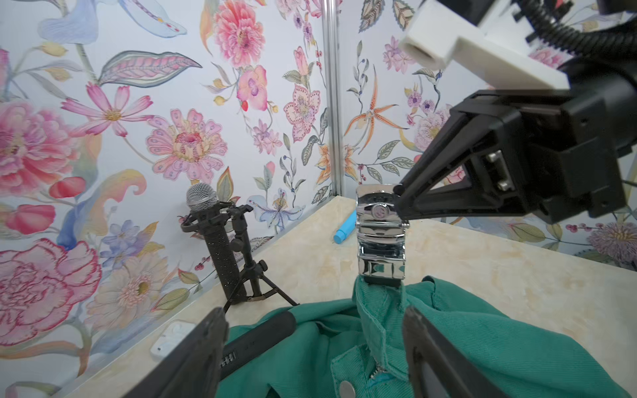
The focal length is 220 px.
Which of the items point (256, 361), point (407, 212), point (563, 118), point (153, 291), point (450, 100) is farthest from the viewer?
point (450, 100)

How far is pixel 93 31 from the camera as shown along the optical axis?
0.323 meters

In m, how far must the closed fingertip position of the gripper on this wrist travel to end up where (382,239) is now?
0.109

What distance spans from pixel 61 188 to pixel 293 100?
0.510 meters

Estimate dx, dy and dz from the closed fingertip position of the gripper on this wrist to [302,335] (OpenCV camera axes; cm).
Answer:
(-2.0, 15.6, 25.1)

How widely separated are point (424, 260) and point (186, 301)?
1.759 ft

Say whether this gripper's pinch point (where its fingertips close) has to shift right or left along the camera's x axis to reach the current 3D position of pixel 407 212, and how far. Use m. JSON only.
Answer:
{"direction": "right", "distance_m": 0.071}

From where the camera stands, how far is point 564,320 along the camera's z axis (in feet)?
1.215

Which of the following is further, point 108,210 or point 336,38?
point 336,38

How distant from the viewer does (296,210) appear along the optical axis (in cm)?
73.6

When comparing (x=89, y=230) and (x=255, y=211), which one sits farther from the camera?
(x=255, y=211)

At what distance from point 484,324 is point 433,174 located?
0.160 m

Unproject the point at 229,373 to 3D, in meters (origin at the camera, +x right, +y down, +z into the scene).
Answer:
(-0.118, 0.231, 0.305)

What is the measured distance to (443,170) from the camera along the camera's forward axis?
153 mm

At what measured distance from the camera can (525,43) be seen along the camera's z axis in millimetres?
122

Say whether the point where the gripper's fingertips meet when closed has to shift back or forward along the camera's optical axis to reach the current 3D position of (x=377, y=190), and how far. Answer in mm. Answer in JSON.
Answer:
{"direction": "forward", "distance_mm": 89}

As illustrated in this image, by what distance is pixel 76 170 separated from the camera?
0.332 metres

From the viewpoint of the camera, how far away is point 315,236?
630 mm

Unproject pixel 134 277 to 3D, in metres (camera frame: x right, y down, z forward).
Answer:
(-0.332, 0.145, 0.411)

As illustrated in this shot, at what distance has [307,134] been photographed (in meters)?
0.718

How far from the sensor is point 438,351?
0.070 m

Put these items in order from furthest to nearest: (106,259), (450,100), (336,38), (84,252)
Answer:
1. (336,38)
2. (450,100)
3. (106,259)
4. (84,252)

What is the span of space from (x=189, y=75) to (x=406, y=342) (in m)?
0.515

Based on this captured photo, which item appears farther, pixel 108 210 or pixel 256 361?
pixel 108 210

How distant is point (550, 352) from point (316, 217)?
0.557 meters

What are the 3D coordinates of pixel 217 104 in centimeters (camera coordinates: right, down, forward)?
(-21.0, -17.9, 48.0)

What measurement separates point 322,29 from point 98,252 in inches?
29.63
